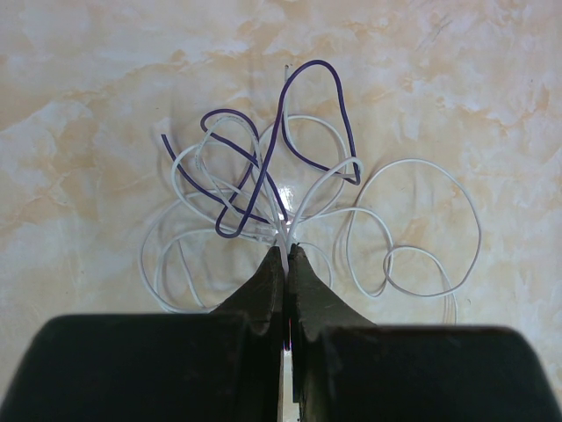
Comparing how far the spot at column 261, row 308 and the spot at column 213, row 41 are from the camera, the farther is the spot at column 213, row 41.
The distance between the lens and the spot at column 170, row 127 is 163 mm.
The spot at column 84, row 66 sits 148 mm from the camera.
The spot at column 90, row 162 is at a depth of 150 mm.
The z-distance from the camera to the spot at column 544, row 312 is 279 mm.
